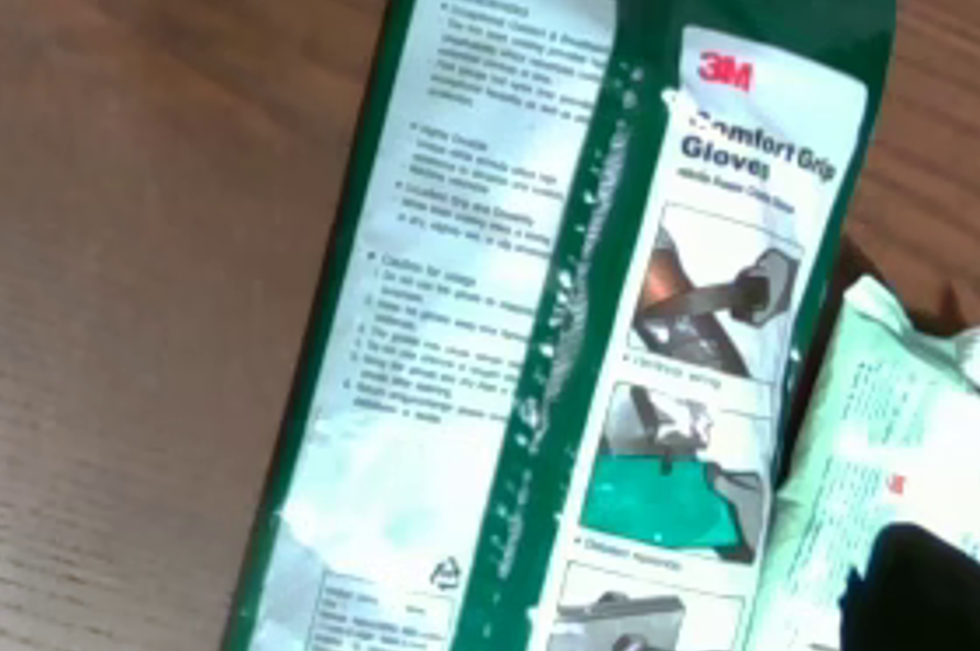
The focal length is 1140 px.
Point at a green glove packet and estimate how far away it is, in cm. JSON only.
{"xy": [551, 323], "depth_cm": 28.8}
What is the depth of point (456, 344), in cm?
28.5
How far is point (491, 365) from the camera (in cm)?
28.6
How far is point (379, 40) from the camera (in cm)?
29.1
